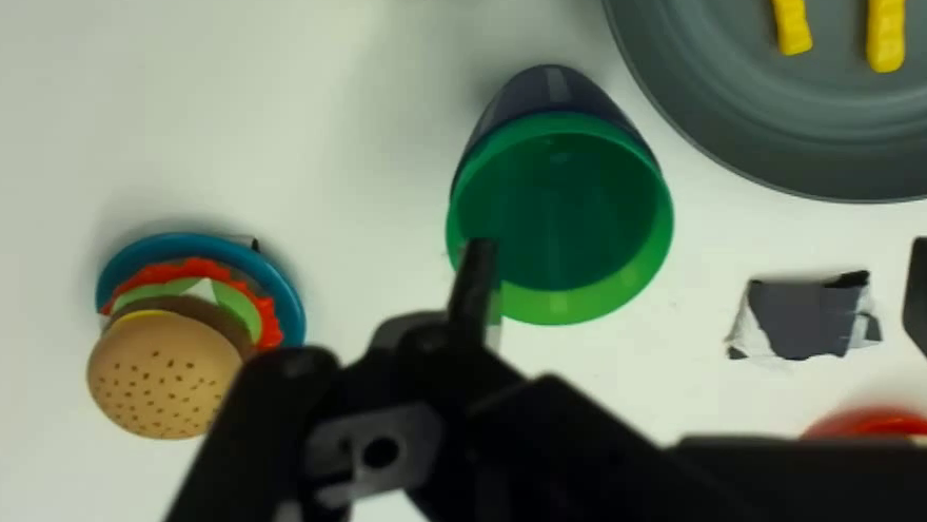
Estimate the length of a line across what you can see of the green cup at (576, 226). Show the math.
Real size: about 9.0 cm
Opposite edges: (475, 129), (642, 289)
Apparent size = sqrt((642 - 475)^2 + (289 - 129)^2) = 231 px
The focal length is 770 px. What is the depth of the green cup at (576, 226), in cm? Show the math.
Distance from the camera = focal length * real size / apparent size = 770 * 9.0 / 231 = 30.0 cm
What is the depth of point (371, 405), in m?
0.11
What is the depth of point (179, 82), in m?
0.34
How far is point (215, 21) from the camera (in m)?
0.33
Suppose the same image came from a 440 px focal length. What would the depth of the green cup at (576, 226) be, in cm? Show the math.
Distance from the camera = focal length * real size / apparent size = 440 * 9.0 / 231 = 17.1 cm
